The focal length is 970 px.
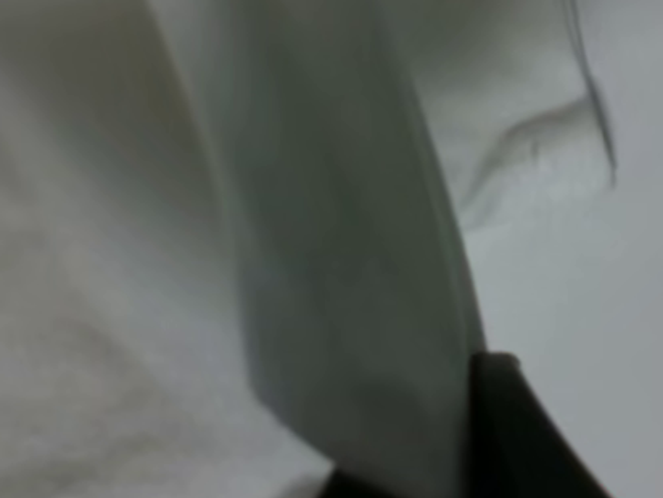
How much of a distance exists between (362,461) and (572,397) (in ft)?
0.480

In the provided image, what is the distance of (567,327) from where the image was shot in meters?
0.227

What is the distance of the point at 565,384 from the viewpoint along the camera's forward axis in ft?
0.766

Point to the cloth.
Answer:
[126,216]

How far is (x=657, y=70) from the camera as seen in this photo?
19.8 cm

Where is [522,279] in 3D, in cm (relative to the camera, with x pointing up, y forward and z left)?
(-0.7, 22.2, -4.4)

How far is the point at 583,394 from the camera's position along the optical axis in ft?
0.768

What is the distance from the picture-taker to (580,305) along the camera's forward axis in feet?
0.735

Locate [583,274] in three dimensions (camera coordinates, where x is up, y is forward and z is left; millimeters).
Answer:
(-6, 220, -57)

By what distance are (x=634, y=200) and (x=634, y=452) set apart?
0.067 meters

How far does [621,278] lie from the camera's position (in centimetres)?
22.0

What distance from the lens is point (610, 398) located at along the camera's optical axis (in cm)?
23.3

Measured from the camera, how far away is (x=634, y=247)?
0.216m
